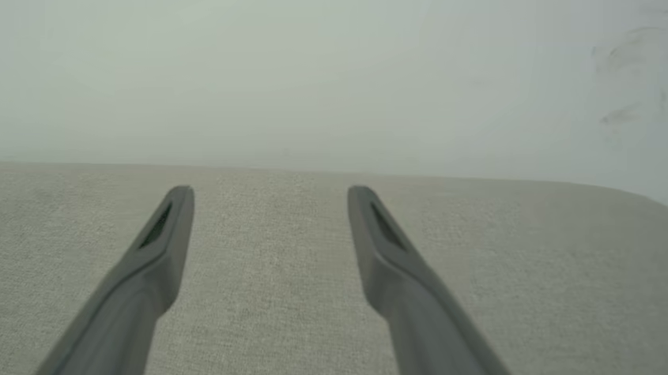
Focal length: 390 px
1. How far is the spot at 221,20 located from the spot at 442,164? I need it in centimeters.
40.5 cm
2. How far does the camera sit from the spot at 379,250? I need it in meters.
0.085 m
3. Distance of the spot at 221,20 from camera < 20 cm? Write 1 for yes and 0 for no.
0
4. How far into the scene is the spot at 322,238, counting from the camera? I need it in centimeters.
35.1 cm
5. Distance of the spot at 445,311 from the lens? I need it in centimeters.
7.4 cm
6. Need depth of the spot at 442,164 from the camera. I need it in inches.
25.5 in
